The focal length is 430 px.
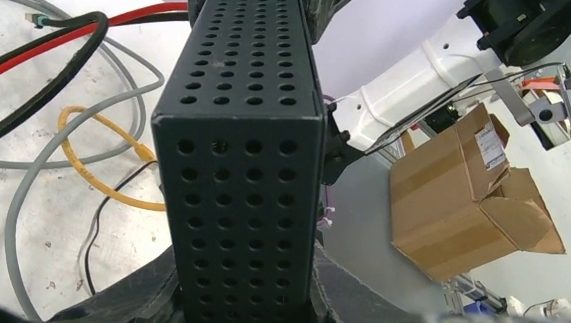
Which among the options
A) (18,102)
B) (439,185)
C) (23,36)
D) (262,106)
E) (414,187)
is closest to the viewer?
(262,106)

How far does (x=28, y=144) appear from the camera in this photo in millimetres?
404

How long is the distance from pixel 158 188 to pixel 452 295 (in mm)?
720

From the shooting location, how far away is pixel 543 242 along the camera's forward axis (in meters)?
0.79

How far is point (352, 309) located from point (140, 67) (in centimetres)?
57.0

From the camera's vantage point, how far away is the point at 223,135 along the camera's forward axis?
6.4 cm

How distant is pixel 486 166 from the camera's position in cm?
77.5

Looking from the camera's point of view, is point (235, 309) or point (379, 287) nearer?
point (235, 309)

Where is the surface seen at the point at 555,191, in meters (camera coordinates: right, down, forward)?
(1.495, 0.168, 2.439)

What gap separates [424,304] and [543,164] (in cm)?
215.8

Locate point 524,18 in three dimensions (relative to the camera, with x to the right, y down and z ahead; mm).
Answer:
(238, -142, 445)

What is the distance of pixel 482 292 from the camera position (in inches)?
39.81

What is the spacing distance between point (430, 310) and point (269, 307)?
842mm

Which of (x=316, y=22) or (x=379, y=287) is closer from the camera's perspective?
(x=316, y=22)

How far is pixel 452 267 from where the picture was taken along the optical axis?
85.0 centimetres

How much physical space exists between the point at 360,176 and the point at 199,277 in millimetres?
841

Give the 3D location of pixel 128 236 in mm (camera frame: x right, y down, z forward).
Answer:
(-160, 76, 430)

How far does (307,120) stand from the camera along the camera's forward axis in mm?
63

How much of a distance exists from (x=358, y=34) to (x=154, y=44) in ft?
1.27

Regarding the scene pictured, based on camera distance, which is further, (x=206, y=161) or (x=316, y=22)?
(x=316, y=22)

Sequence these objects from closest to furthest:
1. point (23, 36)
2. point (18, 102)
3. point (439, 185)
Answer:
1. point (18, 102)
2. point (23, 36)
3. point (439, 185)

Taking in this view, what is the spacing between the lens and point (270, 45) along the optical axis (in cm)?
8.8

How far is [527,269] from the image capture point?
152.7 centimetres
